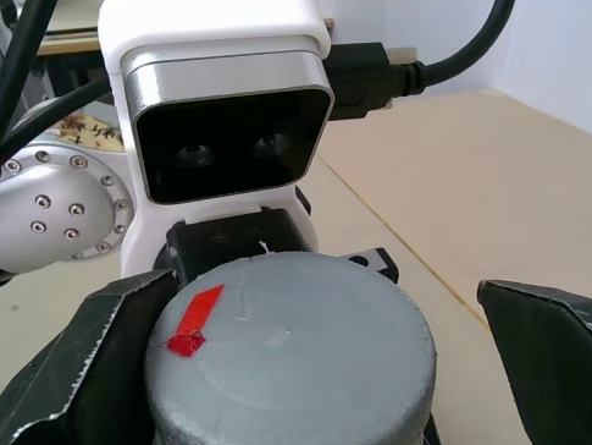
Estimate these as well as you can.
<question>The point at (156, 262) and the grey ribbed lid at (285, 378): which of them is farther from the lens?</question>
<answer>The point at (156, 262).</answer>
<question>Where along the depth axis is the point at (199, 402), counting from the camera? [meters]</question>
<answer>About 0.071 meters.</answer>
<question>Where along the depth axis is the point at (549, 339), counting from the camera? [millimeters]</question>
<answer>About 76 millimeters.</answer>
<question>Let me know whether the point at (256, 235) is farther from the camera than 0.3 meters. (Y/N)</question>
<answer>N.</answer>
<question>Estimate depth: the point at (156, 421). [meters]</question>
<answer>About 0.072 meters.</answer>
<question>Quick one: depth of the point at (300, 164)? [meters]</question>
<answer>About 0.127 meters.</answer>
